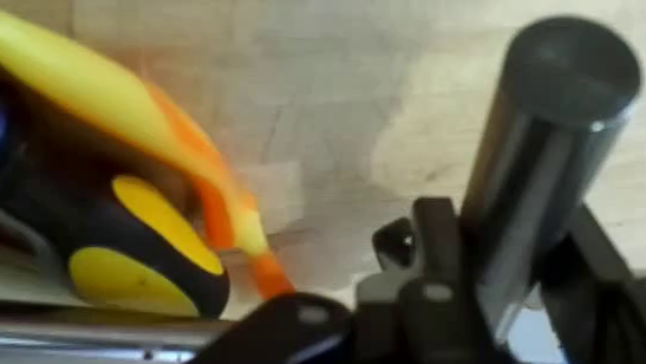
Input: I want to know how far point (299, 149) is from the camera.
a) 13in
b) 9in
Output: b
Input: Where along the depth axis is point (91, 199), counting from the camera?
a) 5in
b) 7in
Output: b
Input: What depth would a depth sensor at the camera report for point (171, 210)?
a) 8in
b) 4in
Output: a
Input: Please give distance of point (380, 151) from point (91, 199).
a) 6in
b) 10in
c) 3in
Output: c
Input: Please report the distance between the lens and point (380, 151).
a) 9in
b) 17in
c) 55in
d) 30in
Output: a
